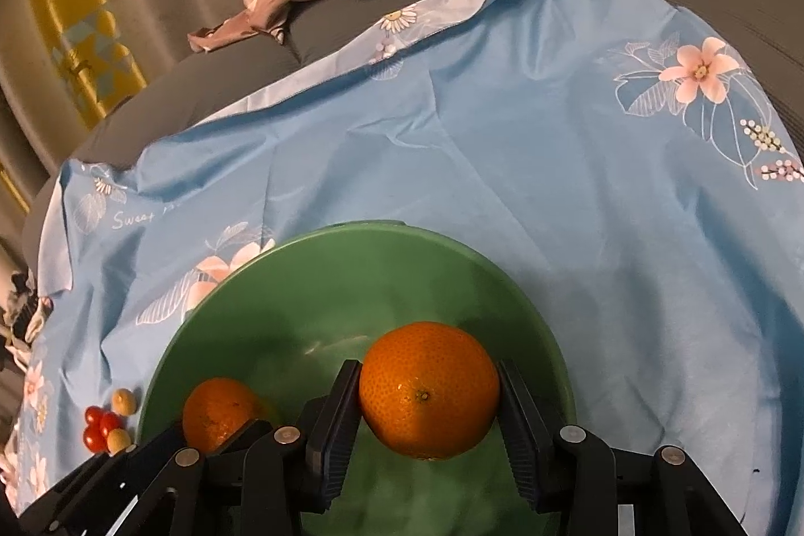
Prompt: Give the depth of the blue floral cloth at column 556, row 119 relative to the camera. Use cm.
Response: Roughly 34.8 cm from the viewpoint.

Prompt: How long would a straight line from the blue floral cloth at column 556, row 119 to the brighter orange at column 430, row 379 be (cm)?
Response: approx 35.7 cm

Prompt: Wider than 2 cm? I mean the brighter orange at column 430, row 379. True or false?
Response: True

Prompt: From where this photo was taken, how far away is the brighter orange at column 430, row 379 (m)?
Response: Depth: 0.094 m.

